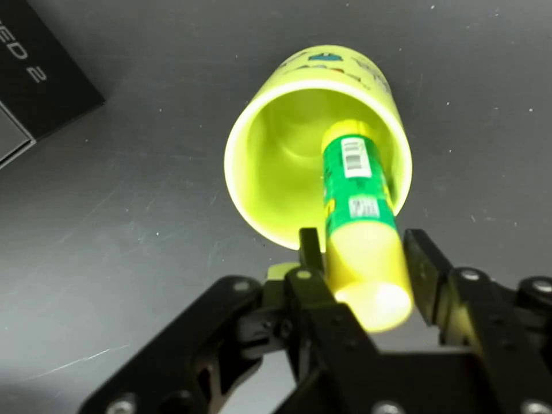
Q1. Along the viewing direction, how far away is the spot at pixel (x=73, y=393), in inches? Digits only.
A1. 19.2

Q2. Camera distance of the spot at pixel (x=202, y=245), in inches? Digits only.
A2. 13.8

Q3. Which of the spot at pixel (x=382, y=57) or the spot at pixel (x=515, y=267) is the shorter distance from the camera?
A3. spot at pixel (x=382, y=57)

